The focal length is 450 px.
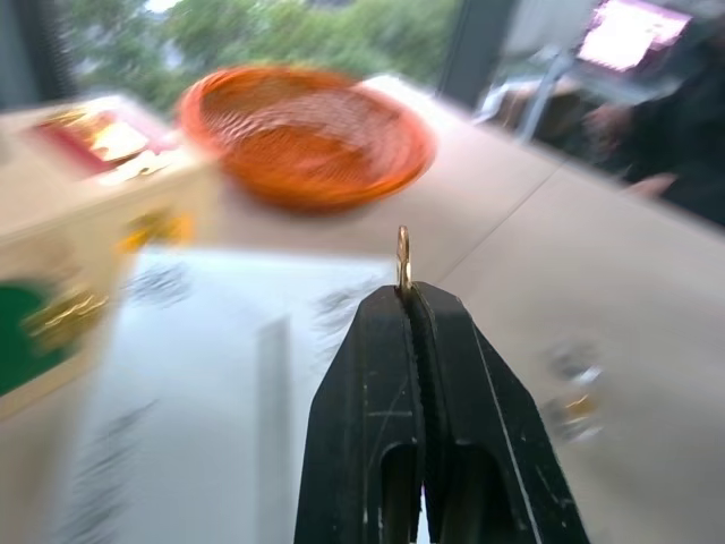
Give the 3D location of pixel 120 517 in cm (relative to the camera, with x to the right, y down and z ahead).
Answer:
(-6.6, 6.7, 12.1)

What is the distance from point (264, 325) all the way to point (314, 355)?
0.024 metres

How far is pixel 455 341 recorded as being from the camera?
0.234 feet

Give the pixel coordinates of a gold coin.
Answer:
[401, 255]

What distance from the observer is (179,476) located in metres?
0.130

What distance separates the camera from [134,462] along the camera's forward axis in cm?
13.2

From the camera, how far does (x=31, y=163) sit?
244mm

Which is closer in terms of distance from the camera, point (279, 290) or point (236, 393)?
point (236, 393)

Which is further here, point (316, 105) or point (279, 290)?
point (316, 105)

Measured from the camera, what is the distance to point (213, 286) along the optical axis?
0.191 m

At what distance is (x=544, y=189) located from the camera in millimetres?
648

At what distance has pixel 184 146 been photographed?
11.43 inches

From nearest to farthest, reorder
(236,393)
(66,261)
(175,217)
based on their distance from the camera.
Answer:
(236,393) → (66,261) → (175,217)

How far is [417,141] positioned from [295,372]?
15.92 inches

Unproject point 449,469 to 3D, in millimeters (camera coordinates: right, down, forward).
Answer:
(12, 26, 60)

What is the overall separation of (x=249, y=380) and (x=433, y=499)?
11.2cm

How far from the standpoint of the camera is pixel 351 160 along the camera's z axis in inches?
21.53

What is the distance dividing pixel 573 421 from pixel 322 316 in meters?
0.247
